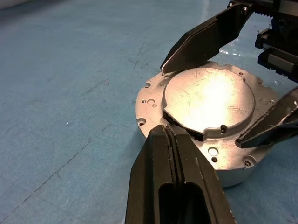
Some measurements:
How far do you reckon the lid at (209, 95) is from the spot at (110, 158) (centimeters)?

8.4 cm

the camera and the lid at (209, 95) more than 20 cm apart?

no

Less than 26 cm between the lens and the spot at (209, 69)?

yes

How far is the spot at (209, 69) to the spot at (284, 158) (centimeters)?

8.4 cm

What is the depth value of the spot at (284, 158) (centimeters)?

13.2 cm

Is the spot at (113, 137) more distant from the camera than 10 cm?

yes

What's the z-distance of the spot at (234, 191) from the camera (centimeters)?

11.8 cm

